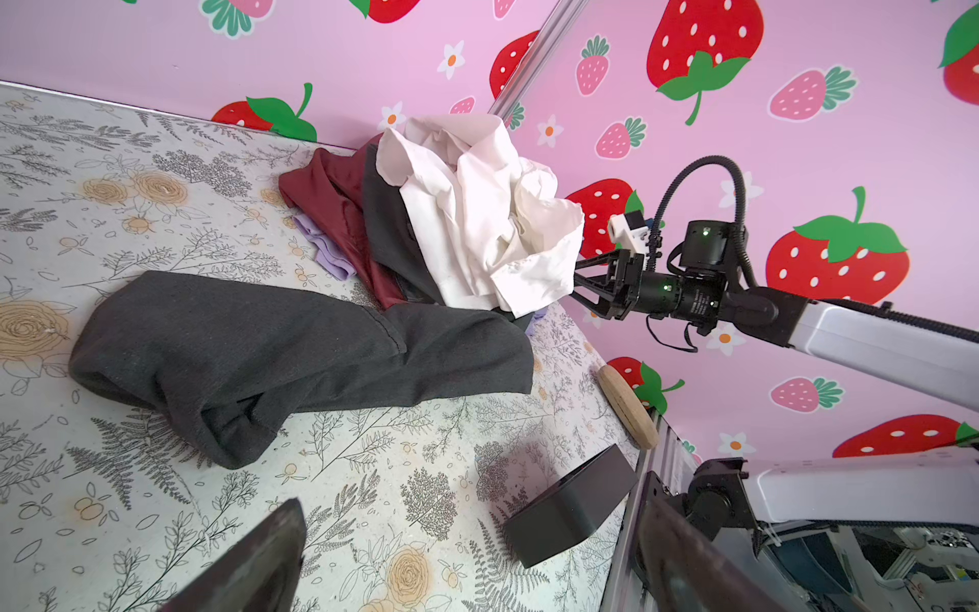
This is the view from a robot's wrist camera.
**Question:** Relative to my gripper, is the cloth at (497,234) on the left or the right?
**Answer:** right

**Question:** How far is the lavender garment at (331,258) beyond where the jaws currently end, along the gripper axis?
**Answer:** 13.2 inches

**Question:** side-to-side offset of the lavender garment at (331,258) from fingertips
**Answer:** left by 6.6 inches

**Question:** Tell me whether the jaws would still fall short of the cloth at (497,234) once pushed 7 inches along their axis. Answer yes or no.
**Answer:** yes

